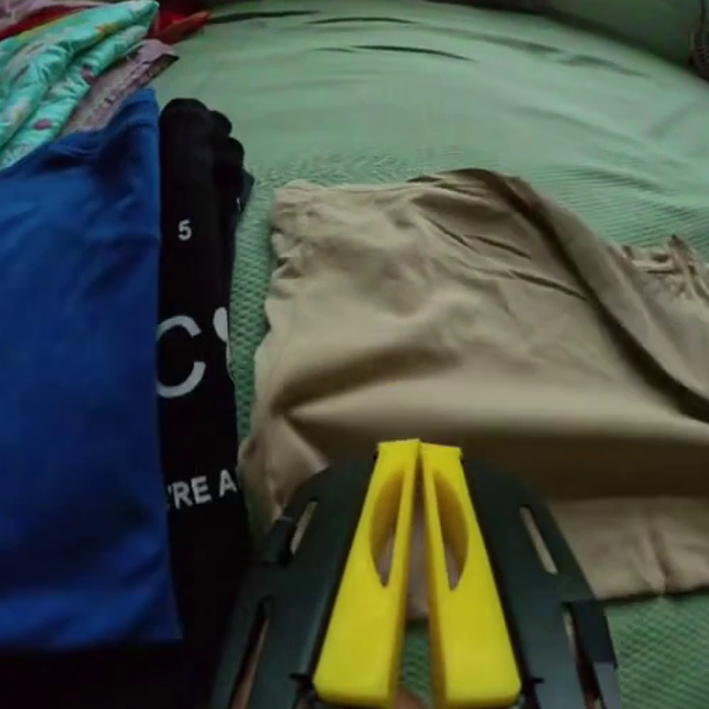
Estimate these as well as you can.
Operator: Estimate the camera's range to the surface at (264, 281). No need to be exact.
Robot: 28 centimeters
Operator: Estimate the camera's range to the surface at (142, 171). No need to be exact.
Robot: 18 centimeters
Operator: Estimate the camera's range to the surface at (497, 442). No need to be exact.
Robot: 21 centimeters
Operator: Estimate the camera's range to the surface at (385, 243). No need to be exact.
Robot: 28 centimeters
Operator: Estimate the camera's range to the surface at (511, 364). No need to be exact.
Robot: 24 centimeters
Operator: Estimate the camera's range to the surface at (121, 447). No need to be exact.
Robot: 15 centimeters
